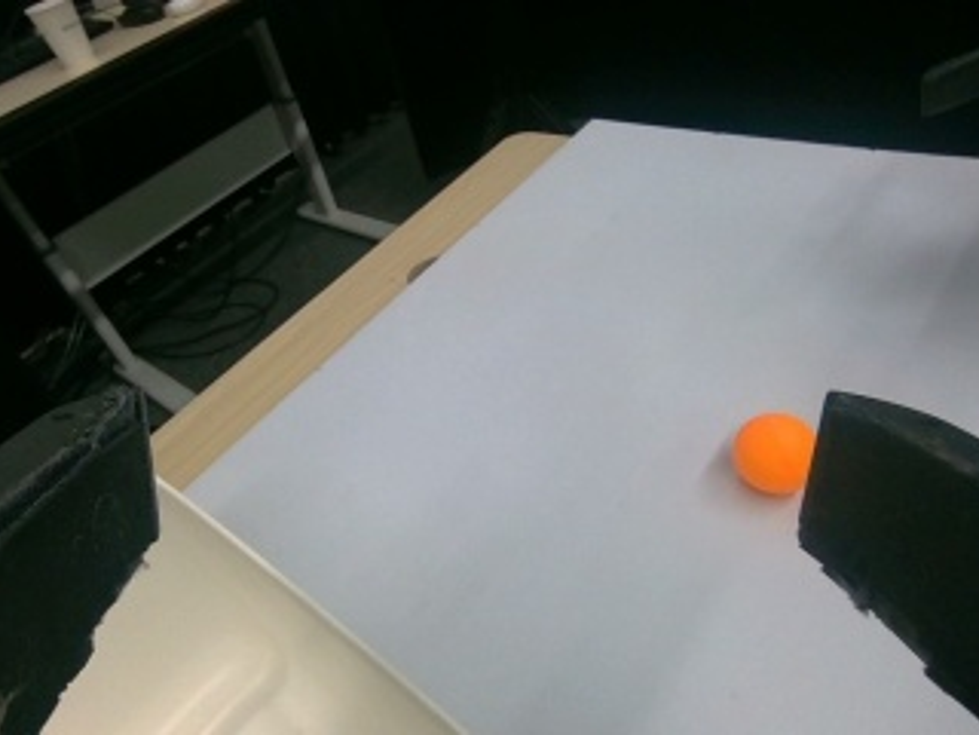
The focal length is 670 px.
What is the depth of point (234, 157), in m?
1.83
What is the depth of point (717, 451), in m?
0.37
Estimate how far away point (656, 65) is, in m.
0.96
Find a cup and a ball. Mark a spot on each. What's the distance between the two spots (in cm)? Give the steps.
Cup: pixel (59, 29), depth: about 107.3 cm
Ball: pixel (775, 454), depth: about 31.9 cm
Gap across the image: about 96.3 cm
Depth gap = 107.3 - 31.9 = 75.4 cm
Total distance = sqrt(gap across the image^2 + depth gap^2) = sqrt(96.3^2 + 75.4^2) = 122.3 cm
